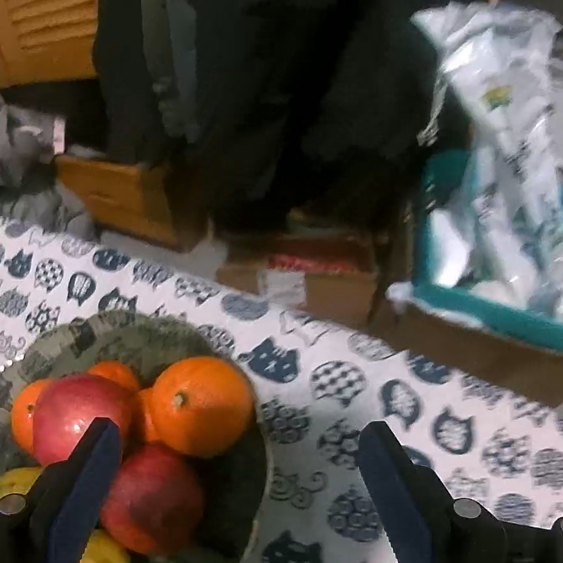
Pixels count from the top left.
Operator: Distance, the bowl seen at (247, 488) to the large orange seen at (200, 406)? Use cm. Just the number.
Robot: 6.7
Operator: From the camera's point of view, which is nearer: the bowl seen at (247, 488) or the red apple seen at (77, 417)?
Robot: red apple
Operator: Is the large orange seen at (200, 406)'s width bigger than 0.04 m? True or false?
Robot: true
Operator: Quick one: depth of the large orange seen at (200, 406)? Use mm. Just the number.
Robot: 222
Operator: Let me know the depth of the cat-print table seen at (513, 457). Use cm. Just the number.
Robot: 24.0
